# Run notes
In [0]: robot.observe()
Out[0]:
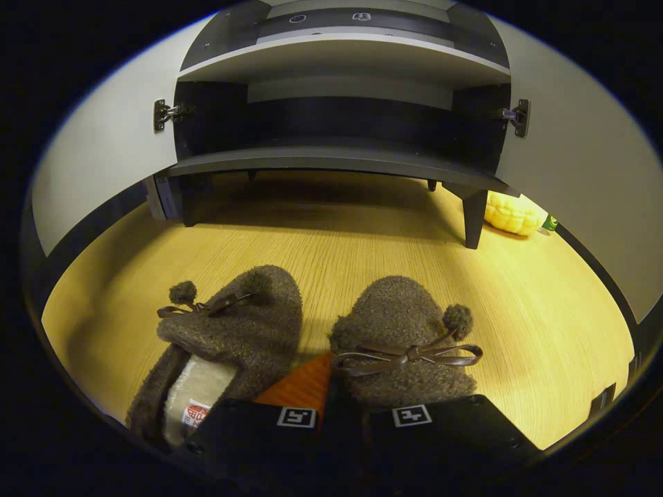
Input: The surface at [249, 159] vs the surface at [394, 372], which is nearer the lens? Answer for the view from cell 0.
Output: The surface at [394, 372].
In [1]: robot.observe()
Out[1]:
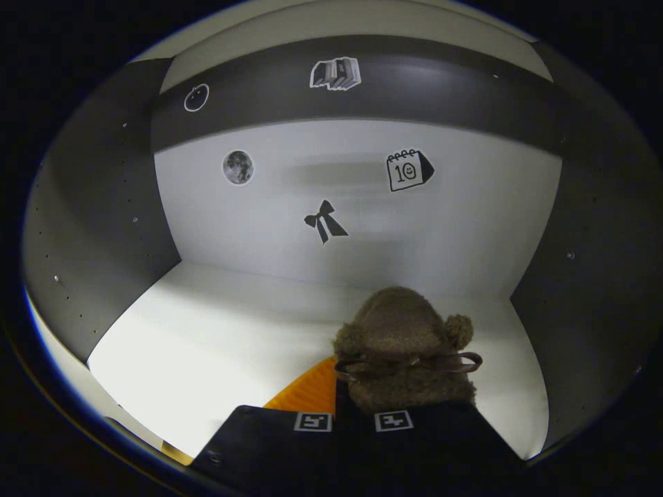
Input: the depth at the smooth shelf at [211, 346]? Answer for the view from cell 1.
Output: 6.8 inches.
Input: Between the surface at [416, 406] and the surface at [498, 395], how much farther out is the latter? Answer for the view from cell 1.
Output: 1.3 inches.
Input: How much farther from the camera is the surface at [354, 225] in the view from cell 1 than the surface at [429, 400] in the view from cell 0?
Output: 5.4 inches.
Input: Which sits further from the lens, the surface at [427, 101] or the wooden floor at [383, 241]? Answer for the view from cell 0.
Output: The surface at [427, 101].
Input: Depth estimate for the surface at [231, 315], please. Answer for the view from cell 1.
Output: 8.4 inches.
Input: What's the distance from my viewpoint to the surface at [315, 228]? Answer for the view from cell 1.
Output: 8.7 inches.
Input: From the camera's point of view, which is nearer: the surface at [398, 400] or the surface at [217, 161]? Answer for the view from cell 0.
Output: The surface at [398, 400].
